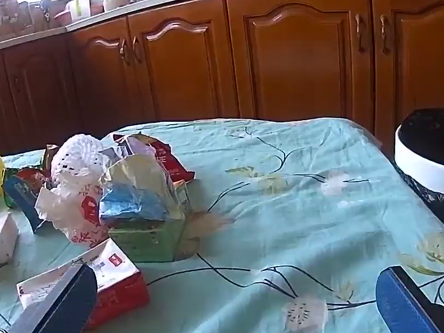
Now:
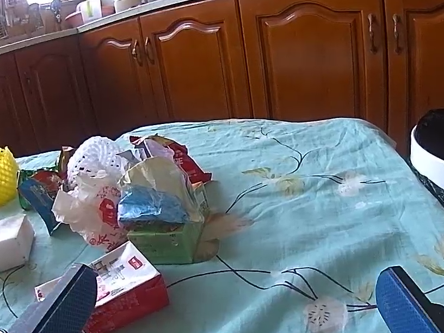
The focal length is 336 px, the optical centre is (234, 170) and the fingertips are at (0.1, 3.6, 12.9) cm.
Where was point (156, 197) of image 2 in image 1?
[136, 194]
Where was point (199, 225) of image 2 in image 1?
[180, 223]
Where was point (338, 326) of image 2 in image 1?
[318, 324]
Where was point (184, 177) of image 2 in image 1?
[165, 175]
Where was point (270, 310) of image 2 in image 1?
[249, 308]
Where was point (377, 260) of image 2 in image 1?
[358, 258]
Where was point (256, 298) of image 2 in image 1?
[235, 296]
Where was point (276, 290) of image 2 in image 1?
[256, 288]
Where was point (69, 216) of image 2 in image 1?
[52, 213]
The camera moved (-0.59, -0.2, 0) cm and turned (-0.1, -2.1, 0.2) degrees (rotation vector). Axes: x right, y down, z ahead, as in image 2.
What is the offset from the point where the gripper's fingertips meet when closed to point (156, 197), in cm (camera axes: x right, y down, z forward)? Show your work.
Match in image 1: (136, 194)
Lens distortion: small
Without the rotation = (136, 194) rotated by (0.1, 2.1, -0.2) degrees = (149, 193)
Parallax in x = 149 - 156 = -7 px, too small to triangulate
Depth ≈ 24.0 cm
Right of the camera = (x - centre x) · depth / focal length = (156 - 234) · 24.0 / 336 = -5.6 cm
Down from the camera = (y - centre y) · depth / focal length = (197 - 170) · 24.0 / 336 = 1.9 cm
From the fingertips = (right, down, depth) - fingertips = (-5.6, 1.9, 24.0) - (0.1, 3.6, 12.9) = (-5.7, -1.7, 11.1) cm
Is that point where the fingertips would close? no
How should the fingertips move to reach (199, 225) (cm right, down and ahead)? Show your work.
Match in image 1: (180, 223)
Lens distortion: small
Without the rotation = (180, 223) rotated by (0.1, 2.1, -0.2) degrees = (193, 222)
Parallax in x = 193 - 199 = -6 px, too small to triangulate
Depth ≈ 28.4 cm
Right of the camera = (x - centre x) · depth / focal length = (199 - 234) · 28.4 / 336 = -3.0 cm
Down from the camera = (y - centre y) · depth / focal length = (225 - 170) · 28.4 / 336 = 4.6 cm
From the fingertips = (right, down, depth) - fingertips = (-3.0, 4.6, 28.4) - (0.1, 3.6, 12.9) = (-3.1, 1.0, 15.5) cm
Is that point where the fingertips would close? no
